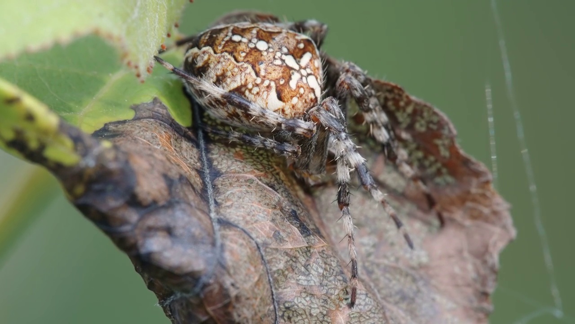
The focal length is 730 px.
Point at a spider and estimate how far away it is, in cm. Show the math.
Pixel: (290, 102)
Opposite edges: (210, 28), (412, 243)
Apparent span = √((412 - 210)² + (243 - 28)²) = 295 px
Actual span ≈ 2.5 cm
Distance from the camera = focal length · actual span / apparent span = 730 · 2.5 / 295 = 6.2 cm
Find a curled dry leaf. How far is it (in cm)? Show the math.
Pixel: (287, 223)
Opposite edges: (14, 147), (501, 247)
Apparent span = √((501 - 14)² + (247 - 147)²) = 497 px
Actual span ≈ 3.8 cm
Distance from the camera = focal length · actual span / apparent span = 730 · 3.8 / 497 = 5.6 cm
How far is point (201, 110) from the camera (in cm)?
6.2
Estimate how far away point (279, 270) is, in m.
0.053
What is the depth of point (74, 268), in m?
0.082
